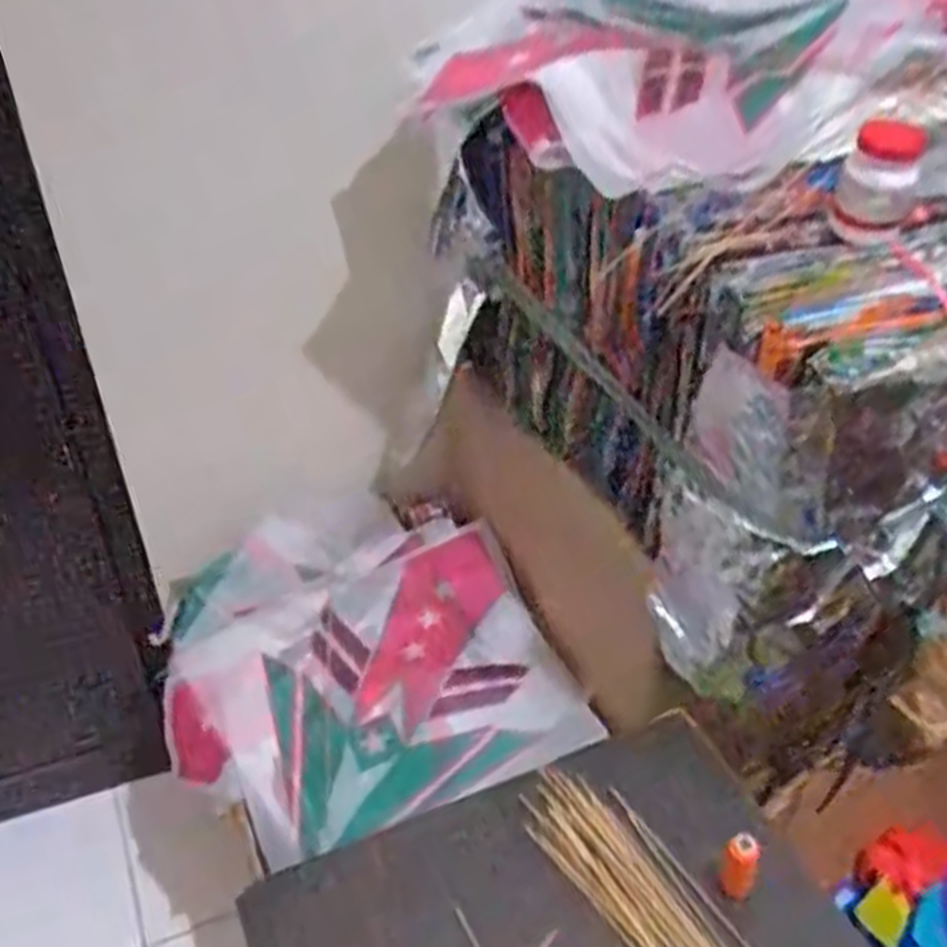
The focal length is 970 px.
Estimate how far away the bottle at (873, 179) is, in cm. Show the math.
Opposite edges: (896, 118), (861, 242)
Actual size ≈ 10.7 cm
Apparent size = √((896 - 861)² + (242 - 118)²) = 129 px
Depth = focal length × actual size / apparent size = 970 × 10.7 / 129 = 80.5 cm
